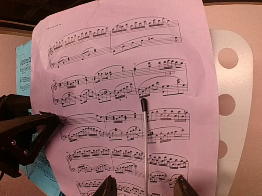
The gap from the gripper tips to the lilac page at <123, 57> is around 11.4 cm.
